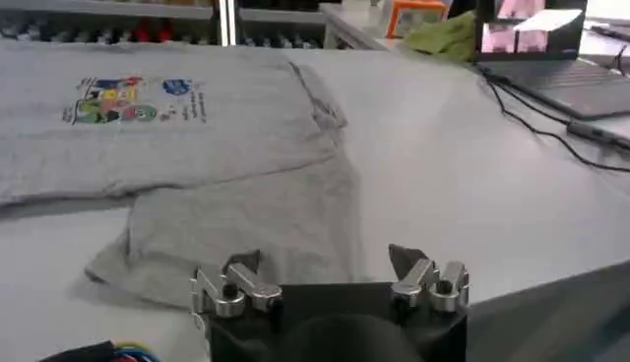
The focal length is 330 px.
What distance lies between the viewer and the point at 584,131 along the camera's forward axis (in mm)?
464

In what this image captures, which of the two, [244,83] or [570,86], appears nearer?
[244,83]

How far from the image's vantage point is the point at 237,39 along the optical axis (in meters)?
1.219

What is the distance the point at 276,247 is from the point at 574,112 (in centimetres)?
55.5

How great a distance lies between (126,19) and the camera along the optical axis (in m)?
1.343

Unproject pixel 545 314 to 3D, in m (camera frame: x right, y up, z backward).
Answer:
(0.189, -0.106, -0.268)

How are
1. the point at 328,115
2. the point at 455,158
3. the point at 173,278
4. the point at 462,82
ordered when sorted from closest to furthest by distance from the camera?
the point at 173,278 → the point at 455,158 → the point at 328,115 → the point at 462,82

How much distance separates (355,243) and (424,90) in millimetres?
395

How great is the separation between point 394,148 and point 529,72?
50.3 centimetres

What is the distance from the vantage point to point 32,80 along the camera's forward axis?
1.373 feet

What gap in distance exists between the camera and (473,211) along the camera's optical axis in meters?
0.308

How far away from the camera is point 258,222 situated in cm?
26.0

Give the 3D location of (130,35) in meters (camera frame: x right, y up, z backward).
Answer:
(-0.767, 0.614, -1.311)

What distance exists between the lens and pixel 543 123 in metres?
0.494

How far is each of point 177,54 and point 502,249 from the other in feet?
1.839

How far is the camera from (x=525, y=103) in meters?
0.540

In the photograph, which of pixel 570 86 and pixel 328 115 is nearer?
pixel 328 115

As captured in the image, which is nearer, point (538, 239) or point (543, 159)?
point (538, 239)

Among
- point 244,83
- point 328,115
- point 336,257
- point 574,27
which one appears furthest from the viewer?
point 574,27

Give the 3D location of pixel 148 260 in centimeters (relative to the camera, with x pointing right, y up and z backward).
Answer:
(-11.5, -4.9, -21.9)

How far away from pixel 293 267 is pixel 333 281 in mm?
30

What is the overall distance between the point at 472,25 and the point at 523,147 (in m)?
0.437

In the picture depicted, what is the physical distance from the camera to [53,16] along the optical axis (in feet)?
4.175
